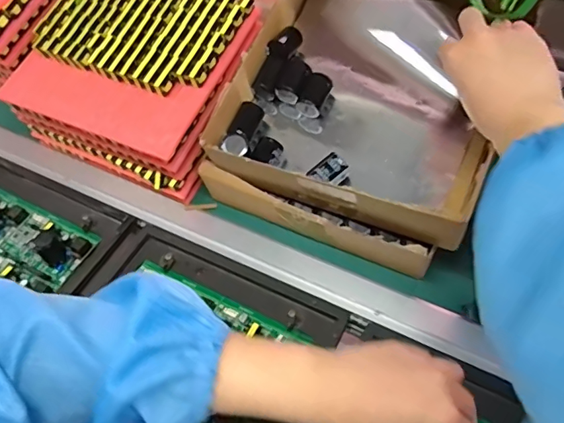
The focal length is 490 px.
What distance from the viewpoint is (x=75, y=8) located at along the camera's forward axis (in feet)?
2.029

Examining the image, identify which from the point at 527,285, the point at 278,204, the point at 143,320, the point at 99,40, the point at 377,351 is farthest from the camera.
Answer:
the point at 99,40

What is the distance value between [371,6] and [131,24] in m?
0.314

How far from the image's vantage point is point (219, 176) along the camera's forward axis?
547 millimetres

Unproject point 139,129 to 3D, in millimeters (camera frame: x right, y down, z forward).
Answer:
(-164, -95, 555)

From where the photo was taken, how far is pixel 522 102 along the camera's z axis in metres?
0.380

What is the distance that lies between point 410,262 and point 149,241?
0.307 metres

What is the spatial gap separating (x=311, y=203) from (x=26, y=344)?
31.6 centimetres

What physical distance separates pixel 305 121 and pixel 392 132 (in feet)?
0.334

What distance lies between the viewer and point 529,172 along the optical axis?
0.307 meters

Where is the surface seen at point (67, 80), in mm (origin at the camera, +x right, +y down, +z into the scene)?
(-269, -163, 596)

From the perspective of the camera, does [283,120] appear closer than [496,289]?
No

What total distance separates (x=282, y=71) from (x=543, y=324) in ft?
1.336

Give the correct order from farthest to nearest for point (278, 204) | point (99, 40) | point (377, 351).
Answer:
1. point (99, 40)
2. point (278, 204)
3. point (377, 351)

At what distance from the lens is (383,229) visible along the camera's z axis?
0.513m

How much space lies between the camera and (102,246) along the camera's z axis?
590mm

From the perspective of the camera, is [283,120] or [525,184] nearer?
[525,184]

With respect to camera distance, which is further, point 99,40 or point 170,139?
point 99,40

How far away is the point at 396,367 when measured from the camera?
14.14 inches

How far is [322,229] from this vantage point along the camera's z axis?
0.534 m

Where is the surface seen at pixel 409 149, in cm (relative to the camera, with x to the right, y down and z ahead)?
(14.5, -7.0, 56.3)

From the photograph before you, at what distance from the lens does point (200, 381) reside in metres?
0.329

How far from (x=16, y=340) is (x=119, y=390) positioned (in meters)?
0.074
